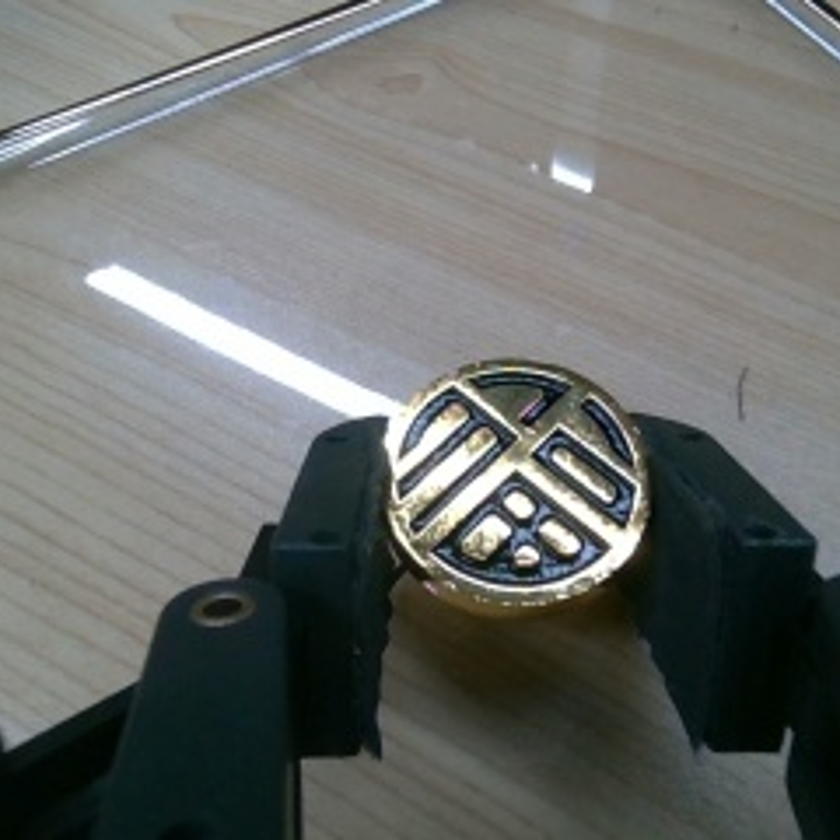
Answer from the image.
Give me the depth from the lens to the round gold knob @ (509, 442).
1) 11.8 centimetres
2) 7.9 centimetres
2) 7.9 centimetres
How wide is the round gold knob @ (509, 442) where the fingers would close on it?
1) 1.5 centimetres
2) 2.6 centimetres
2) 2.6 centimetres
